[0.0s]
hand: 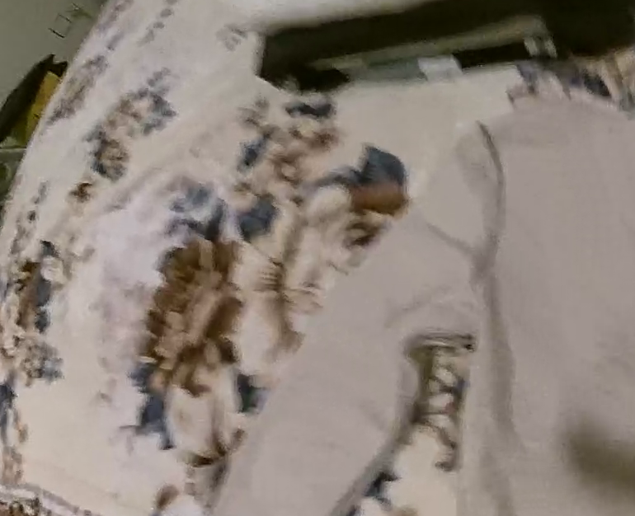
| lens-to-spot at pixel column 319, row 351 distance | 35.4 centimeters. |
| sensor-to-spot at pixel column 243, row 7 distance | 36.7 centimeters. |
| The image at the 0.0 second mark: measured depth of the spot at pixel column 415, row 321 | 32.4 centimeters. |
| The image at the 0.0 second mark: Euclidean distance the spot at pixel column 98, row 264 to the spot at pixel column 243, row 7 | 33.6 centimeters. |
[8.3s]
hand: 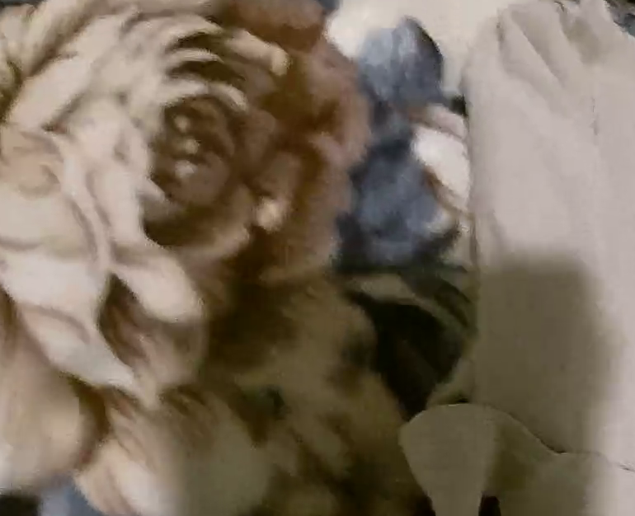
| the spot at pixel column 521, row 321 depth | 14.3 centimeters. |
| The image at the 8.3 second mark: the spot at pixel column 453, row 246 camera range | 15.0 centimeters. |
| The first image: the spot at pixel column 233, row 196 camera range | 46.6 centimeters. |
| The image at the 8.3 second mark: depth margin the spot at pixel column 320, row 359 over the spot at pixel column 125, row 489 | 2.3 centimeters. |
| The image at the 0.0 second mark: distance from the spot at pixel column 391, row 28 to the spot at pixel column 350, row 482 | 32.4 centimeters. |
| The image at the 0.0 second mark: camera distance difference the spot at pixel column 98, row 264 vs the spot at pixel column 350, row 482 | 26.1 centimeters. |
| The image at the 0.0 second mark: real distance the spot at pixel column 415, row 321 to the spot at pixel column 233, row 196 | 22.4 centimeters. |
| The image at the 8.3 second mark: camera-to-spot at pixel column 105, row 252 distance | 13.3 centimeters. |
